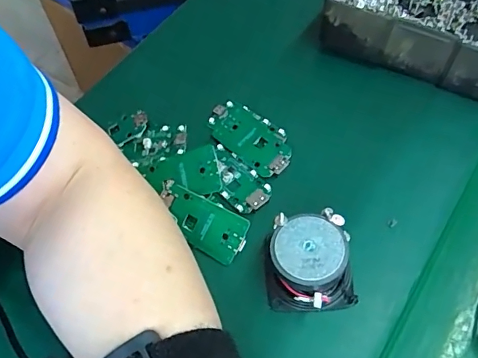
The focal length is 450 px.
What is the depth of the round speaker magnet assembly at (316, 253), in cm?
27.0
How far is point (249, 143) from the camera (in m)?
0.336
